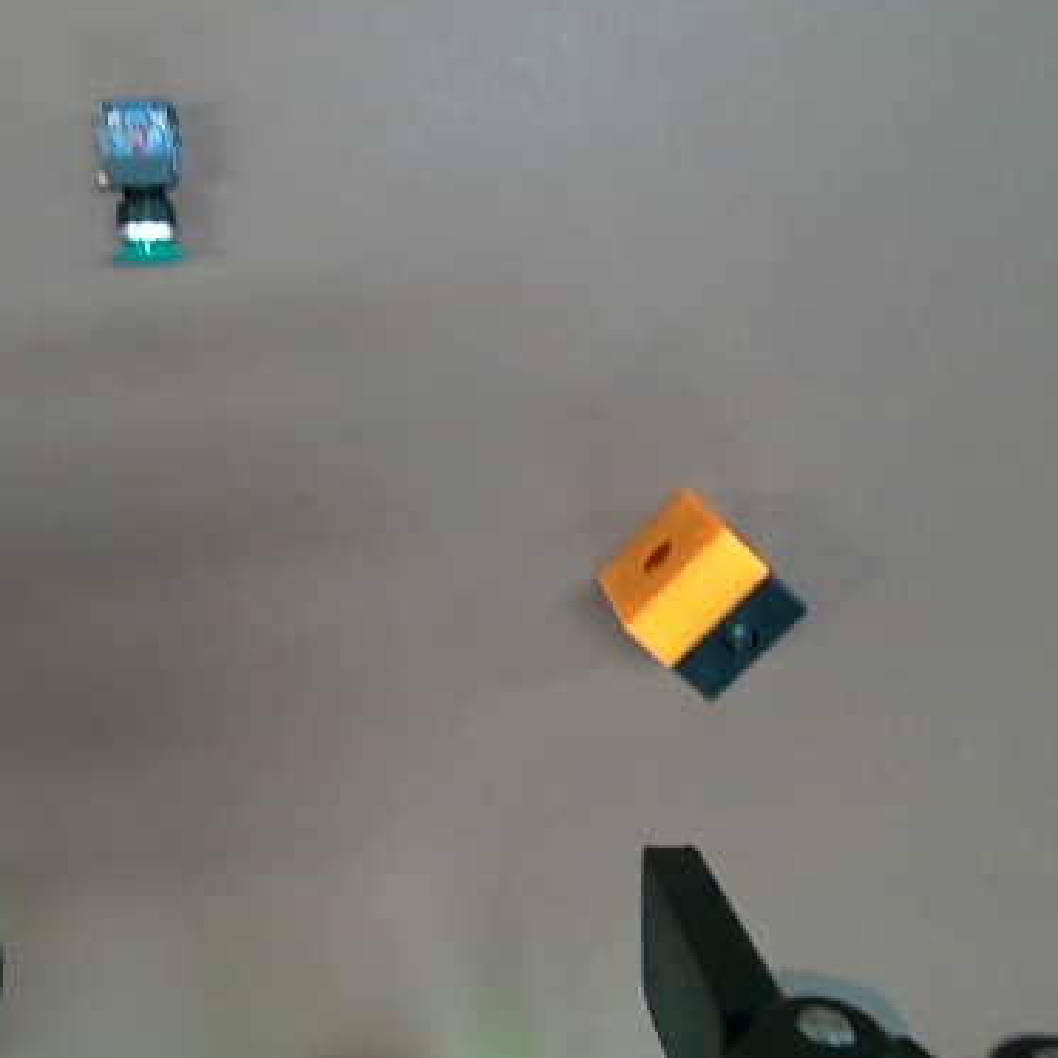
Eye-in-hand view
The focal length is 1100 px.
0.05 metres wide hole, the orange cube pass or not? no
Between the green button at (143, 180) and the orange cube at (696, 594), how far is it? From the orange cube to the green button it is 0.345 metres.
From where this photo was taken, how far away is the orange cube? Along the camera's viewing axis, the orange cube is 0.553 metres out.
